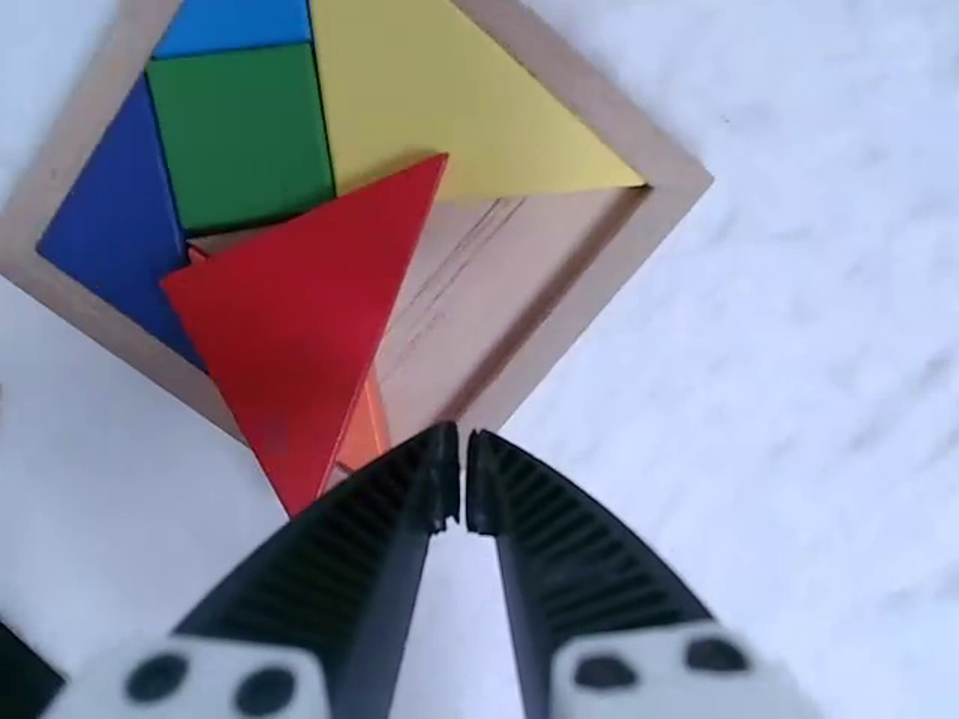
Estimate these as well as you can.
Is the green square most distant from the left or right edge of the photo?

right

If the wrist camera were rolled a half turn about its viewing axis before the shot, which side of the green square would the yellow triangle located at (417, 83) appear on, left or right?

left

